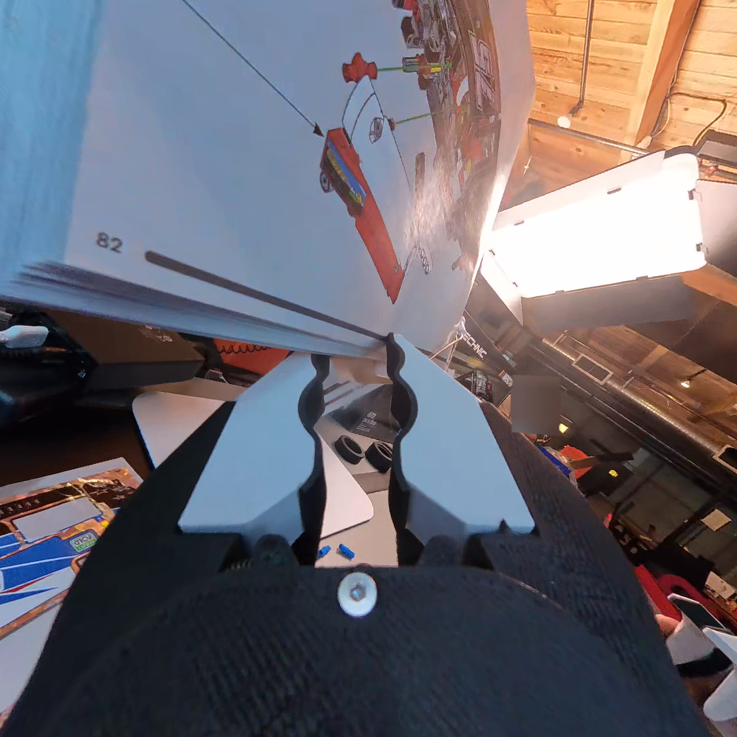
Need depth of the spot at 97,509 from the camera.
0.173 m
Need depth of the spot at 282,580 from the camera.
0.051 m
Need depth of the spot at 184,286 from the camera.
0.072 m
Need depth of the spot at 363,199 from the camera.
0.109 m
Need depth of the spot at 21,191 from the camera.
0.052 m
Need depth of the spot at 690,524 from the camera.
3.441 m
